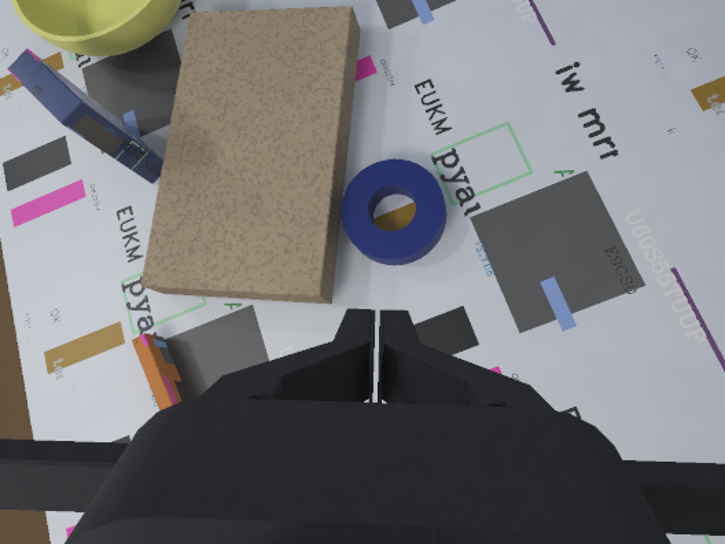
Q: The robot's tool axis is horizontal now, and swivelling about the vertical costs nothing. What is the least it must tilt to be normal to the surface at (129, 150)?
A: Around 0°
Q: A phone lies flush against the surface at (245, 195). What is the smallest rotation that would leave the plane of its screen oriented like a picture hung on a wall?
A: Around 90°
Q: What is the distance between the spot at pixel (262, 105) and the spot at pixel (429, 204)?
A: Around 13.7 cm
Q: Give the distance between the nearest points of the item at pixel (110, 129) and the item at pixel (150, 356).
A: Around 11.7 cm
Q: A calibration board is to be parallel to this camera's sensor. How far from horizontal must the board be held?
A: Around 17°
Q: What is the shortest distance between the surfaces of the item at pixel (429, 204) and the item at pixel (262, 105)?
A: Around 0.4 cm
